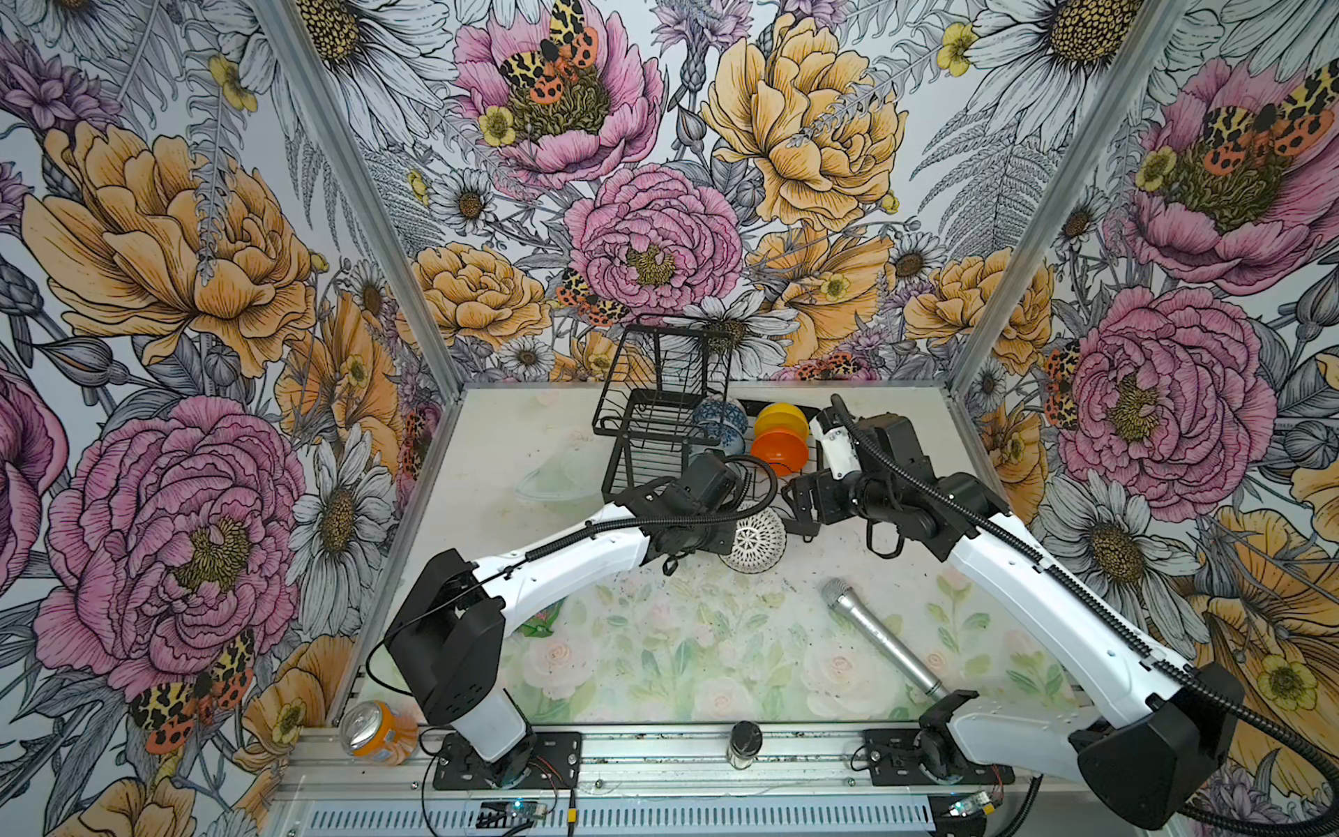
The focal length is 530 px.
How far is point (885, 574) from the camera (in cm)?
94.0
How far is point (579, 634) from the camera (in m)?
0.875
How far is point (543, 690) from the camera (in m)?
0.818
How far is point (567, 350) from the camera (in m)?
1.204
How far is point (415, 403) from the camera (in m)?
1.125
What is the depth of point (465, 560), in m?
0.471
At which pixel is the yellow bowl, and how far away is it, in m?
(777, 414), 1.051 m
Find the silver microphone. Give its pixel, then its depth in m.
(840, 595), 0.872 m
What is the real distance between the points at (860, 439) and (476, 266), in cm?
82.4
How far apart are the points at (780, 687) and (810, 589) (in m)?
0.174
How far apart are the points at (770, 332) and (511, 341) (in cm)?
57.7
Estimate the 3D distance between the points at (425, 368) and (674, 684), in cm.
84.5
